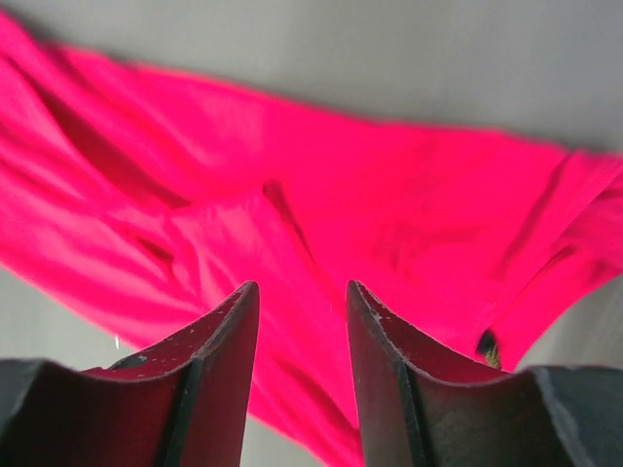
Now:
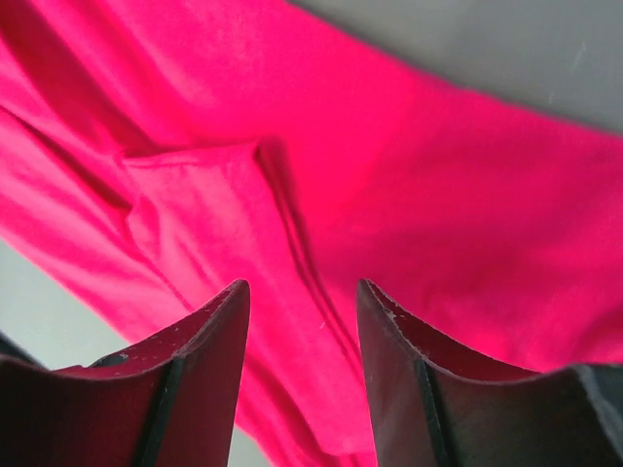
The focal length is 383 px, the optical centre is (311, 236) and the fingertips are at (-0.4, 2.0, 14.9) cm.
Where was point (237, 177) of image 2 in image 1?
[252, 209]
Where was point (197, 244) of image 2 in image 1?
[228, 267]
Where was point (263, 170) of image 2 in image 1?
[270, 200]
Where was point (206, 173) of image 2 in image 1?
[231, 210]
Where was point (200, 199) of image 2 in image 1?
[227, 232]
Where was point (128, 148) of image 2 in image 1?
[172, 205]
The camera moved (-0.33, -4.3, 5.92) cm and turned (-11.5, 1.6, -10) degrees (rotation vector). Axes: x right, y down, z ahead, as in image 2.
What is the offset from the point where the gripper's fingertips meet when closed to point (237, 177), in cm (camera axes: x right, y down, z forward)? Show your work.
Same point in image 1: (252, 209)
Lens distortion: small
Without the rotation = (252, 209) rotated by (11.5, -1.6, 10) degrees = (251, 118)
Disparity in y = 118 - 177 = -59 px
Pixels from centre = 118 - 236 = -118 px
Depth = (focal length * move down - pixels from centre * move ahead) / disparity = (383 * (-4.3) - (-118) * 5.92) / (-59) = (-1646.9 - (-698.56)) / (-59) = -948.34 / (-59) = 16.1 cm
Right of the camera = (x - centre x) * depth / focal length = (237 - 311) * 16.1 / 383 = -3.1 cm
Down from the camera = (y - centre y) * depth / focal length = (177 - 236) * 16.1 / 383 = -2.5 cm
From the fingertips = (right, down, depth) - fingertips = (-3.1, -2.5, 16.1) - (-0.4, 2.0, 14.9) = (-2.7, -4.5, 1.2) cm
Is that point where the fingertips would close? no
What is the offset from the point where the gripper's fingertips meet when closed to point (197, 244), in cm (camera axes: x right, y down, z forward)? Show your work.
Same point in image 1: (228, 267)
Lens distortion: small
Without the rotation = (228, 267) rotated by (11.5, -1.6, 10) degrees = (219, 174)
Disparity in y = 174 - 244 = -70 px
Pixels from centre = 174 - 236 = -62 px
Depth = (focal length * move down - pixels from centre * move ahead) / disparity = (383 * (-4.3) - (-62) * 5.92) / (-70) = (-1646.9 - (-367.04)) / (-70) = -1279.86 / (-70) = 18.3 cm
Right of the camera = (x - centre x) * depth / focal length = (197 - 311) * 18.3 / 383 = -5.4 cm
Down from the camera = (y - centre y) * depth / focal length = (244 - 236) * 18.3 / 383 = 0.4 cm
From the fingertips = (right, down, depth) - fingertips = (-5.4, 0.4, 18.3) - (-0.4, 2.0, 14.9) = (-5.0, -1.6, 3.4) cm
Is that point where the fingertips would close? no
